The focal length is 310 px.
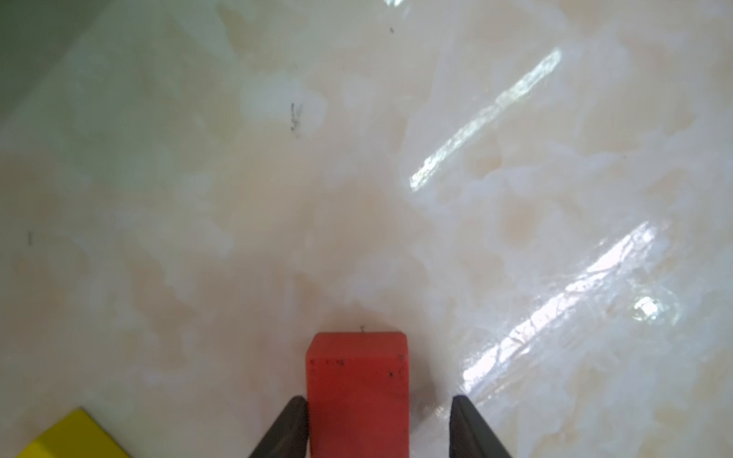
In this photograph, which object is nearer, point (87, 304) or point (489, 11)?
point (489, 11)

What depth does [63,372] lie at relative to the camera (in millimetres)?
111

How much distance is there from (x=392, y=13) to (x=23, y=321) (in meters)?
0.15

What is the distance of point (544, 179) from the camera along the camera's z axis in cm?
9.1

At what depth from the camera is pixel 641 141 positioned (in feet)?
0.29

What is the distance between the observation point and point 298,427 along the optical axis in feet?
0.27

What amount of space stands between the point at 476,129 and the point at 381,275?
51 mm

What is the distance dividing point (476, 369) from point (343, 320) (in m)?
0.05

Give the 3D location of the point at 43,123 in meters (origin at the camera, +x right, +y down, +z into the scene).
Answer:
(-0.098, -0.030, 0.100)

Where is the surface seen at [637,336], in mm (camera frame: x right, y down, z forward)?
(88, 33, 95)

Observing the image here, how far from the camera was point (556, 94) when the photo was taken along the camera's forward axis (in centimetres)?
8.8

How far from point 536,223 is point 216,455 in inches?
5.21

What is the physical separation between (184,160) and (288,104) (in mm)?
36

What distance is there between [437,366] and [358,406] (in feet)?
0.10

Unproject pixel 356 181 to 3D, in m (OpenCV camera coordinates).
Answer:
(-0.003, -0.013, 0.095)

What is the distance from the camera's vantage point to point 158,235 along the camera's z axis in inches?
4.02

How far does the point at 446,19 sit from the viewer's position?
8.8 centimetres

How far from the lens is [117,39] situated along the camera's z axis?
0.312 feet

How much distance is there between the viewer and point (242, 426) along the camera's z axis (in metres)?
0.11
